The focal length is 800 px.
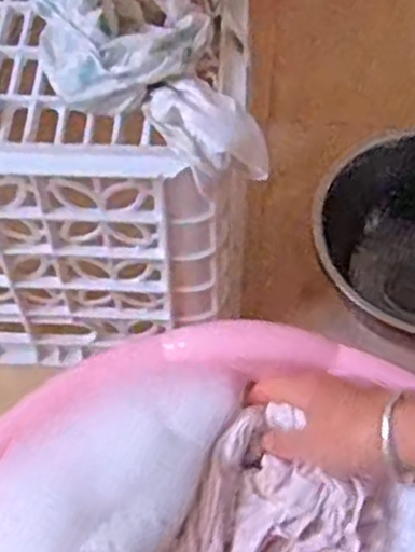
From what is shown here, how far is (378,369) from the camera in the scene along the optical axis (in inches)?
20.21

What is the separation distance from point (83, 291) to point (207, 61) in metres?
0.203

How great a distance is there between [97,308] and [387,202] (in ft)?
0.931

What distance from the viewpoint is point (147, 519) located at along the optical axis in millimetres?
471

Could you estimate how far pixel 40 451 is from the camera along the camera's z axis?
1.565 ft

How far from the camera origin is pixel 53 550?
1.478ft

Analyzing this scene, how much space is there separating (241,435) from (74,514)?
114 mm

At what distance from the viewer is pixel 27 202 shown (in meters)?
0.515

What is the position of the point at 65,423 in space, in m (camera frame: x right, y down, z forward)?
(-0.088, 0.090, 0.487)

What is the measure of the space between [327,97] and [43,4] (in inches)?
18.25

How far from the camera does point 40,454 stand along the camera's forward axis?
477mm

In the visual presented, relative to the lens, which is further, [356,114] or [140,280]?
[356,114]

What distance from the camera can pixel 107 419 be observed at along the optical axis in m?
0.490

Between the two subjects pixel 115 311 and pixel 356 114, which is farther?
pixel 356 114

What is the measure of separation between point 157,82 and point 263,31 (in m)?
0.456

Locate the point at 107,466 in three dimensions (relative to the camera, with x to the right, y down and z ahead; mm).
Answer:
(-61, 115, 480)

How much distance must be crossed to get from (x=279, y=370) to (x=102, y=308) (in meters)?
0.175

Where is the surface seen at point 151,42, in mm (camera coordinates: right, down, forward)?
(-34, -141, 476)

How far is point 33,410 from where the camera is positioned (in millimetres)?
491

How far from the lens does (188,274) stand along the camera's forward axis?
577mm
